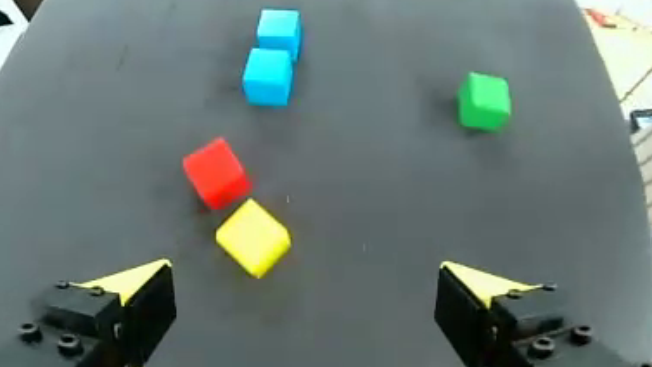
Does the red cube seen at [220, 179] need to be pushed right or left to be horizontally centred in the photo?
right
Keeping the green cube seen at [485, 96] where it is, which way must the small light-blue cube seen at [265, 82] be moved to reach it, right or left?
right
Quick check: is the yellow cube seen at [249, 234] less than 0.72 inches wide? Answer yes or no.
no
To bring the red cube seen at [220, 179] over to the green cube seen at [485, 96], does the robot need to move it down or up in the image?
up
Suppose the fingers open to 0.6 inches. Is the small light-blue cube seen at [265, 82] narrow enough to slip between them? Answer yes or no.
no
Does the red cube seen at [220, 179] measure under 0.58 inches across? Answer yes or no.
no
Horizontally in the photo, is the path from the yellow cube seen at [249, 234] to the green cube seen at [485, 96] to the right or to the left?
right
